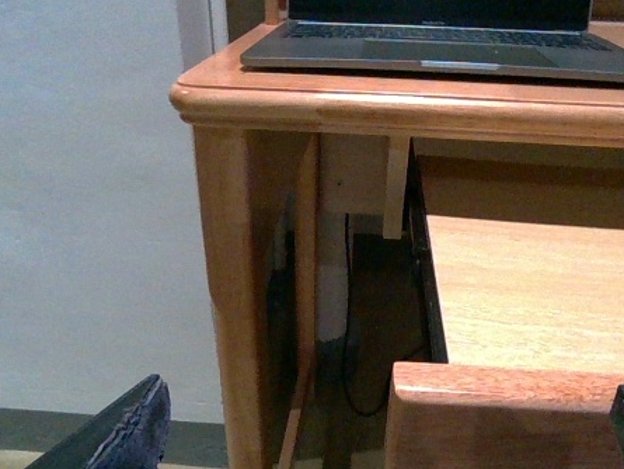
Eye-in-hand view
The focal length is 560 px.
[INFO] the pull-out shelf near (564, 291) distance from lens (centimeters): 29.9
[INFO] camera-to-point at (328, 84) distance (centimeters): 36.6
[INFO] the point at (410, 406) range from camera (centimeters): 20.2
